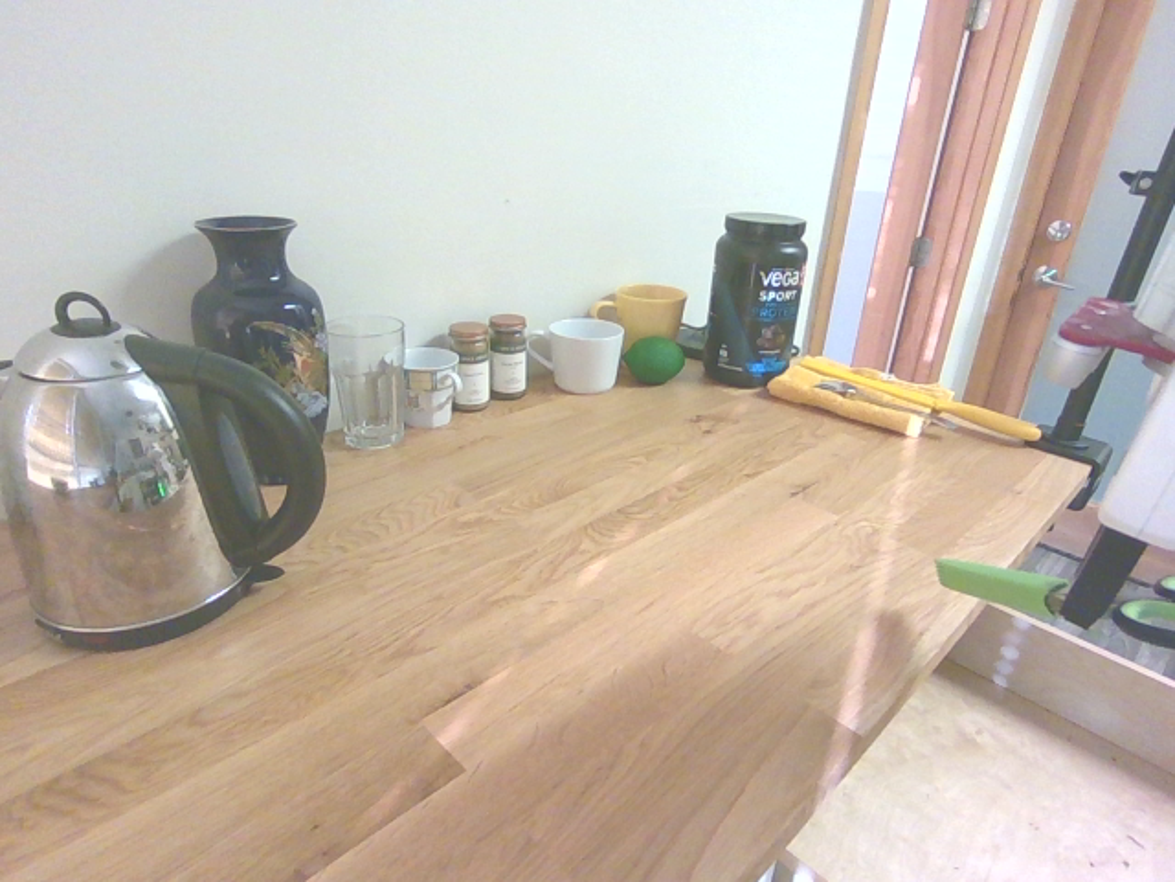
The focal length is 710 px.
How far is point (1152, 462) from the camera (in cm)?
31.2
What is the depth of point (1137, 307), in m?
0.369
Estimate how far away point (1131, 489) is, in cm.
31.9
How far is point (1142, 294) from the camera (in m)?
0.366
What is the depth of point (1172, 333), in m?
0.342
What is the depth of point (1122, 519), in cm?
32.4
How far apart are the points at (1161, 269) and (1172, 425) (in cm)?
9.6
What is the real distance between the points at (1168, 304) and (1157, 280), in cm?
1.6
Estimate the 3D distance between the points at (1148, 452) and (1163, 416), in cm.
1.7
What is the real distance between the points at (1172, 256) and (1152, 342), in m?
0.048
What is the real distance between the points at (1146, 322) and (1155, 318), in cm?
0.6
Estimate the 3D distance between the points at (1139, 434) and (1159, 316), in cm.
7.6
